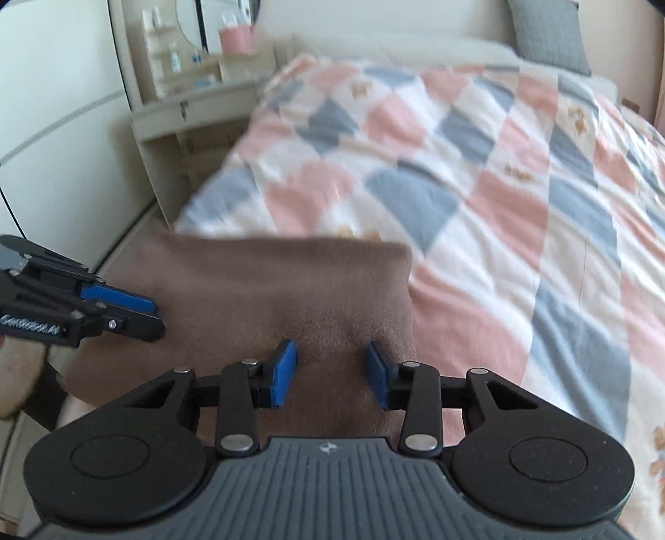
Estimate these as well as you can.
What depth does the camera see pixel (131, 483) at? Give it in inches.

1.5

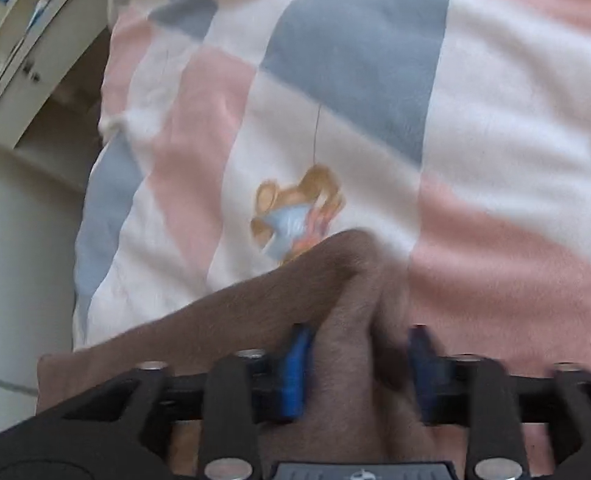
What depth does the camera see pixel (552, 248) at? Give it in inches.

5.6

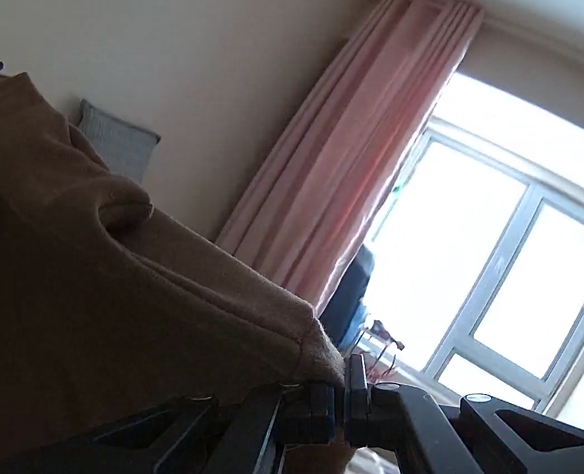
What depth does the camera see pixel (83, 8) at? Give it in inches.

47.4

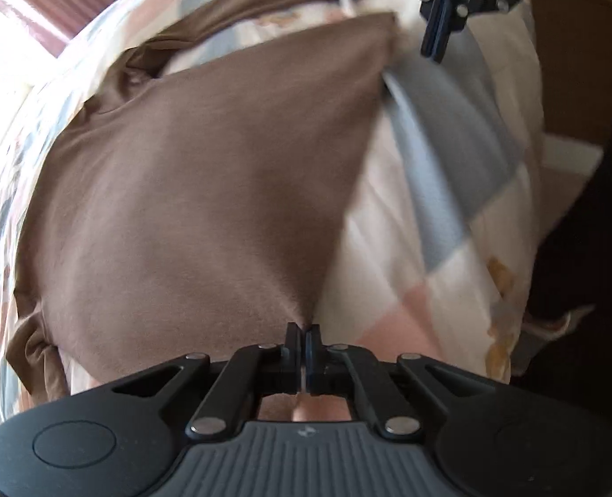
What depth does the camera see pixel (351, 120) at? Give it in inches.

7.2

